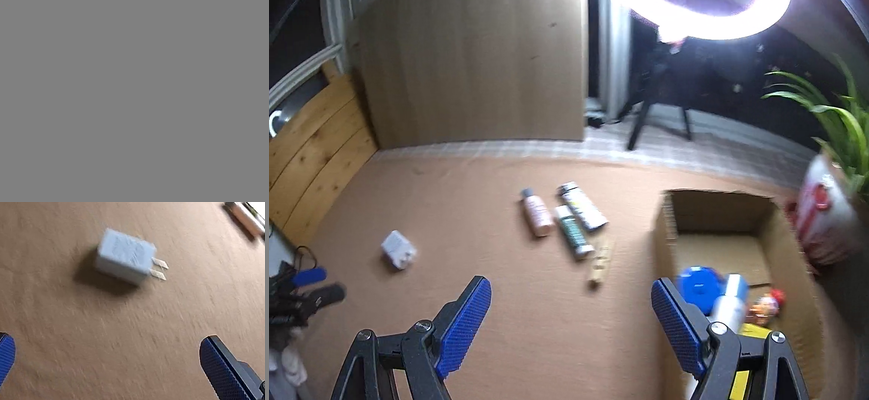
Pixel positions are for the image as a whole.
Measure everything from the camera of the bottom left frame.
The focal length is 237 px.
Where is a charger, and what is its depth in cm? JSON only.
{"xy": [125, 262], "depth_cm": 19.1}
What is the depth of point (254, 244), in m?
0.271
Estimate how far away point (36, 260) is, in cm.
20.2
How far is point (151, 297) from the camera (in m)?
0.206
